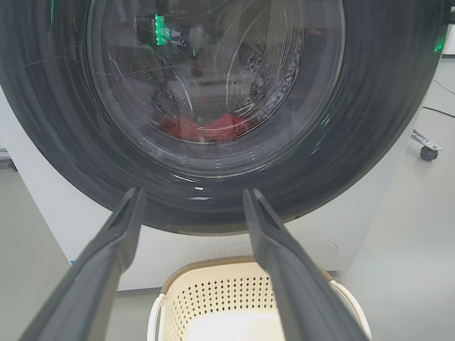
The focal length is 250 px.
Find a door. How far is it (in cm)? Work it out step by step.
Location: (41, 129)
Endpoints: (10, 106), (419, 106)
Apparent span = 419 - 10 = 409 px
True span ≈ 44.7 cm
Distance = focal length × true span / apparent span = 250 × 44.7 / 409 = 27.3 cm
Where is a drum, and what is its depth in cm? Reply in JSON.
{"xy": [273, 43], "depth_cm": 30.7}
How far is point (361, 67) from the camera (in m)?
0.265
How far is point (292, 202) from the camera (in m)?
0.333
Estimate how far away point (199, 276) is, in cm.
41.4
